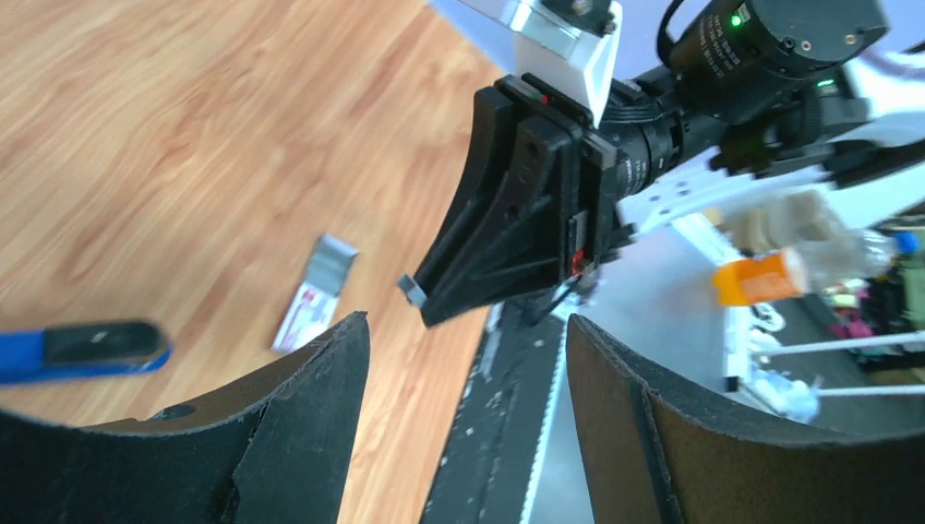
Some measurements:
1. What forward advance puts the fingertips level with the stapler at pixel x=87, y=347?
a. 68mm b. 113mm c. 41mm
a.
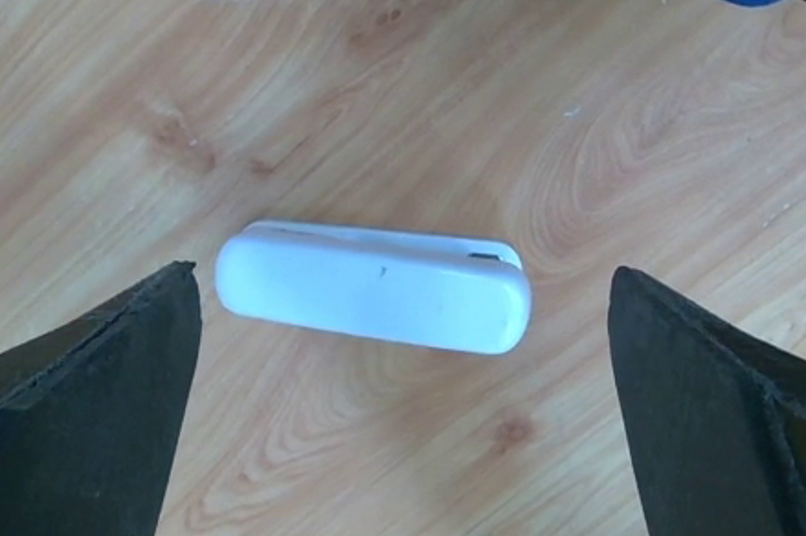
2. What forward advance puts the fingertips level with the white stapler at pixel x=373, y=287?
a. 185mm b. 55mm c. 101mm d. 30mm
b.
